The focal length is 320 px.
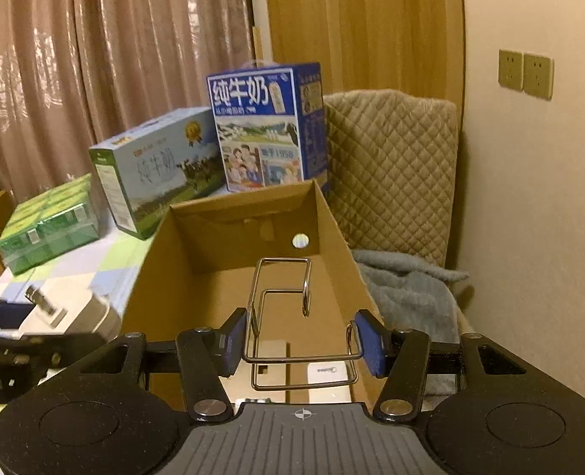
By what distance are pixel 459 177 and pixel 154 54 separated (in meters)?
1.365

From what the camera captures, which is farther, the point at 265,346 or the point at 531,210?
the point at 531,210

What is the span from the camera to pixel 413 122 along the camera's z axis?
665mm

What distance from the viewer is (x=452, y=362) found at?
0.266 feet

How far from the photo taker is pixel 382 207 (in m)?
0.757

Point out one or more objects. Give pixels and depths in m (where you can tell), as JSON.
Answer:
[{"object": "quilted chair", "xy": [388, 171], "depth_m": 0.717}, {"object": "bent metal wire rack", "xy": [306, 359]}, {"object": "adapter", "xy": [66, 311]}]

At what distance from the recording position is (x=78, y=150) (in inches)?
53.93

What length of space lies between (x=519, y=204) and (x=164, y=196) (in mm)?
778

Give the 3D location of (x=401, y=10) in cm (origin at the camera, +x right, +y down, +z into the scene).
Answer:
(24.7, -52.8, 56.6)

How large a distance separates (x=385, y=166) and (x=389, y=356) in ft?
2.225

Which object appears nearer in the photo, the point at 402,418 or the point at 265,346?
the point at 402,418

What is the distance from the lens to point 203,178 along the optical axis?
27.57 inches

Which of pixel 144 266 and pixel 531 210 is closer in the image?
pixel 144 266

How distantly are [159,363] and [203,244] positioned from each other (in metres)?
0.381

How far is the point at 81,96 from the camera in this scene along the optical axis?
1.198 metres

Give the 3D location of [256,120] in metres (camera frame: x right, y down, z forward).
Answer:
(-0.070, -0.224, 0.577)

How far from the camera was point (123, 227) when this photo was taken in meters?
0.621

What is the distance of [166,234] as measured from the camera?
0.388 meters
